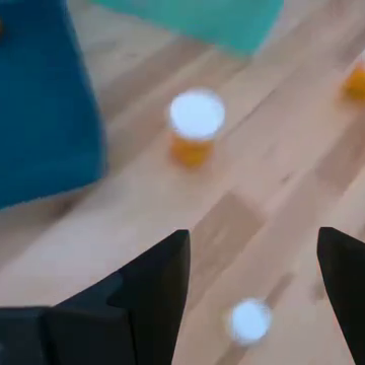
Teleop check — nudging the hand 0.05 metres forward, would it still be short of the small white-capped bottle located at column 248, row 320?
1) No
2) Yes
2
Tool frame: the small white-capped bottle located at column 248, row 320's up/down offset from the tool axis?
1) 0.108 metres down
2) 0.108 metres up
1
